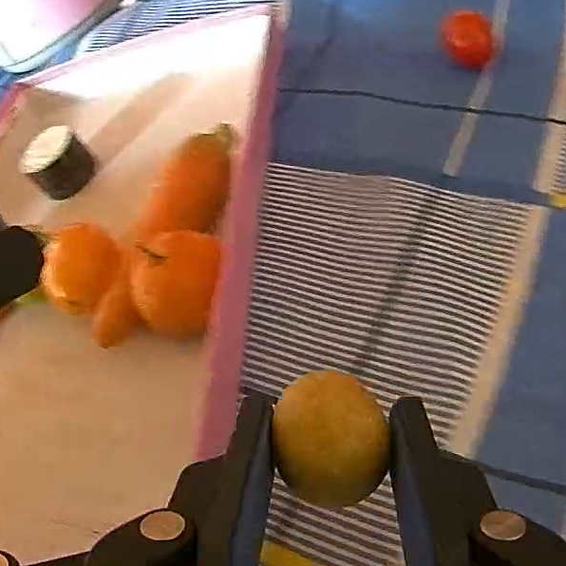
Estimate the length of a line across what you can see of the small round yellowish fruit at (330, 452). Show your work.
True size ≈ 2.7 cm
Edges: (330, 370), (330, 506)
Size in pixels = 506 - 370 = 136 px
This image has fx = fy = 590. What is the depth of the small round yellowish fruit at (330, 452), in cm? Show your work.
Distance from the camera = focal length * true size / size in pixels = 590 * 2.7 / 136 = 11.7 cm
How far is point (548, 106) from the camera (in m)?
0.242
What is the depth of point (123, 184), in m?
0.281
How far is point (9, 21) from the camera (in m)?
0.393
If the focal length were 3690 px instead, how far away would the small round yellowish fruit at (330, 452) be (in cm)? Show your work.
Distance from the camera = focal length * true size / size in pixels = 3690 * 2.7 / 136 = 73.3 cm
